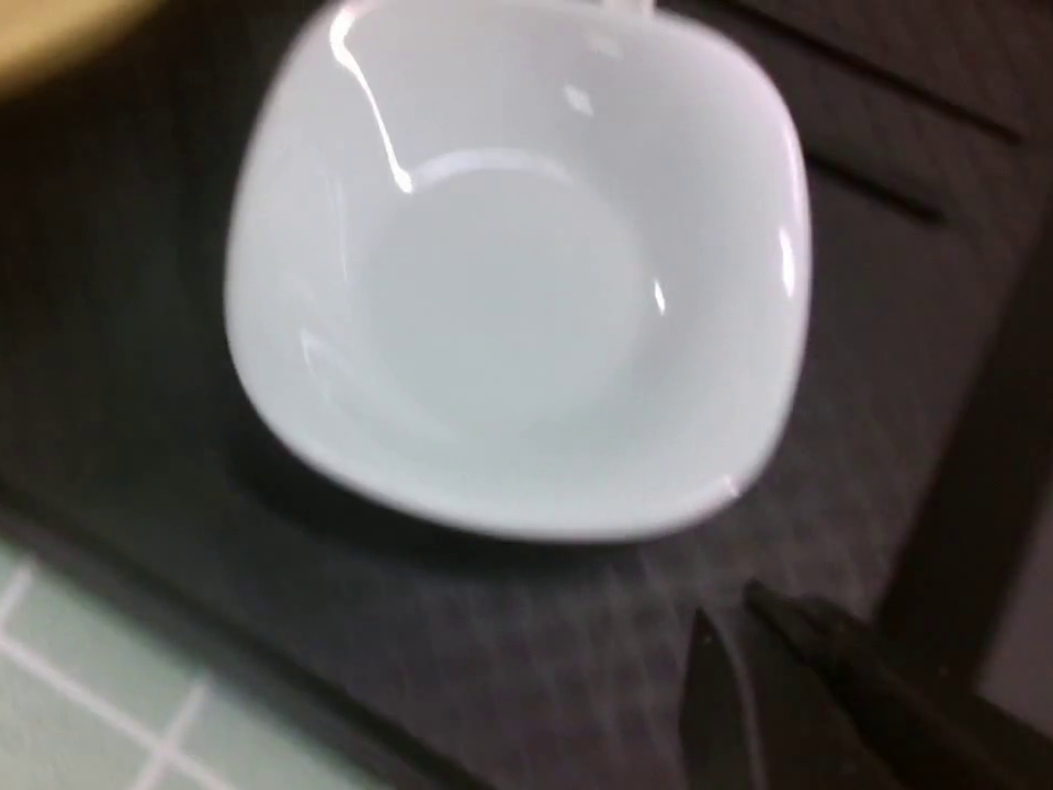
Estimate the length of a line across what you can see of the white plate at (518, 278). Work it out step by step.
Real size ~ 12.7 cm
Edge pixels: (231, 235), (808, 299)
Apparent size = sqrt((808 - 231)**2 + (299 - 235)**2) = 581 px
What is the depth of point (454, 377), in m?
0.236
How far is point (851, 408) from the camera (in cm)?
24.1
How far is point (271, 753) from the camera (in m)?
0.218
